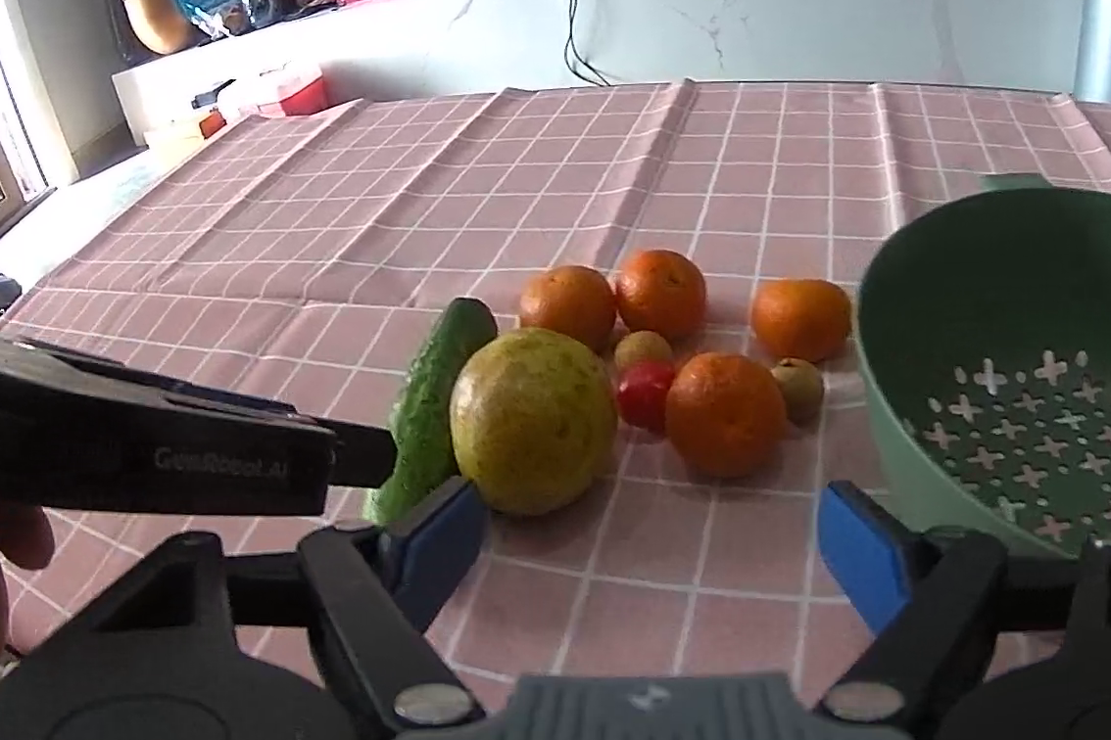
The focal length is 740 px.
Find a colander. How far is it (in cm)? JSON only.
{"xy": [1079, 362], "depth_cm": 29.2}
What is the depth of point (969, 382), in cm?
29.6
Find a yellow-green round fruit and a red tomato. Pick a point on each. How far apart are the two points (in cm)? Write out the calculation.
Yellow-green round fruit: at (534, 420), depth ≈ 24.3 cm
Red tomato: at (643, 385), depth ≈ 29.7 cm
Difference across the image ≈ 3.6 cm
Depth difference = 29.7 - 24.3 = 5.4 cm
Distance = sqrt(difference across the image^2 + depth difference^2) = sqrt(3.6^2 + 5.4^2) = 6.5 cm
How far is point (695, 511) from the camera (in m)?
0.270
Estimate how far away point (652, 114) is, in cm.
58.1
